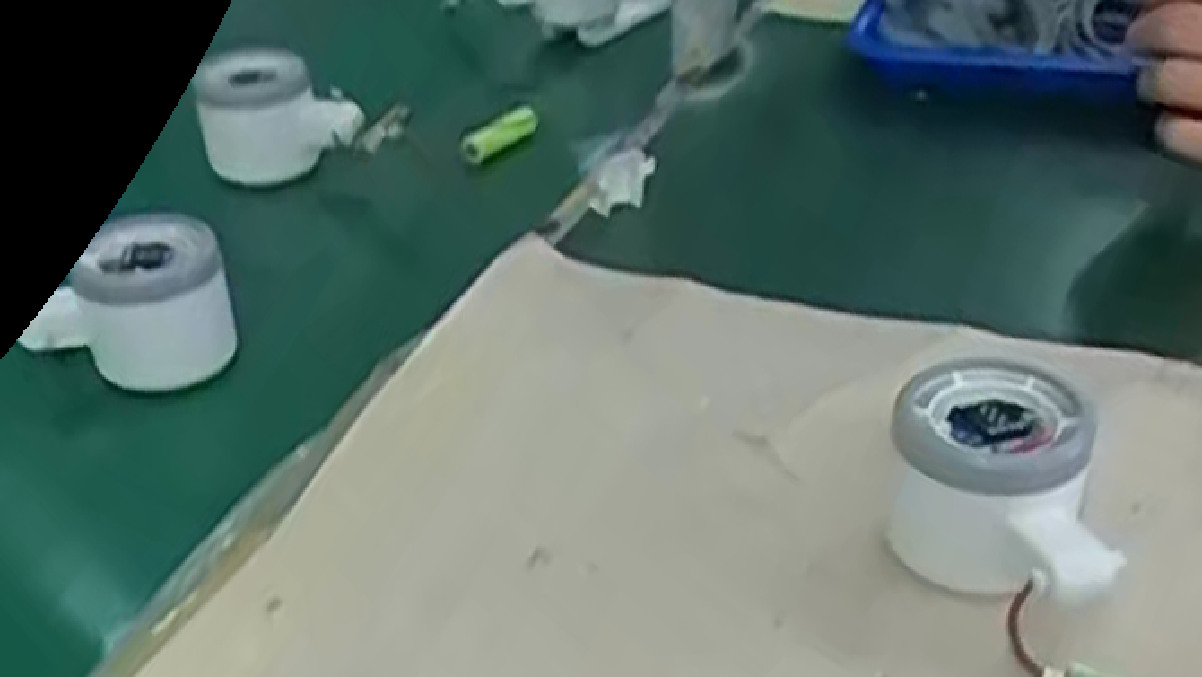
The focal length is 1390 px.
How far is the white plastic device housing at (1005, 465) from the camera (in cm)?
42.3
